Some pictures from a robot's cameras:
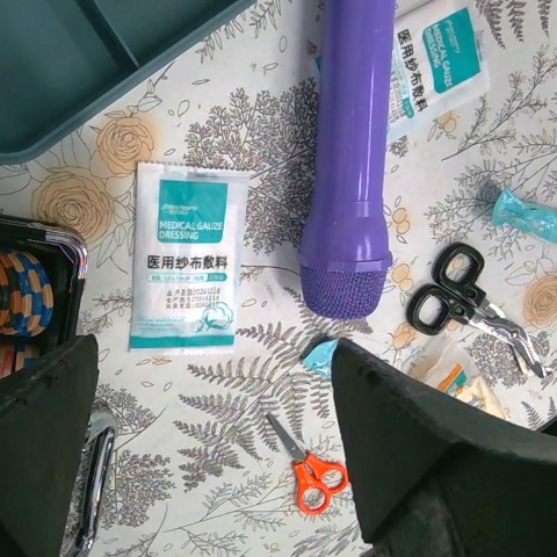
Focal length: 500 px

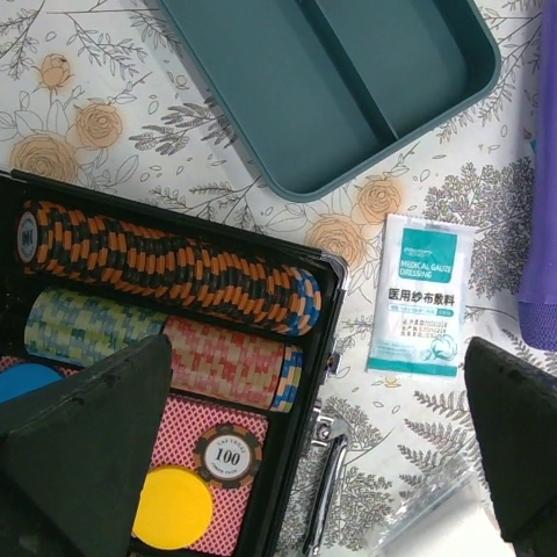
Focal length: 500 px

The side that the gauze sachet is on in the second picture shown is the right.
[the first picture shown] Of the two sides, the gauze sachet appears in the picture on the left.
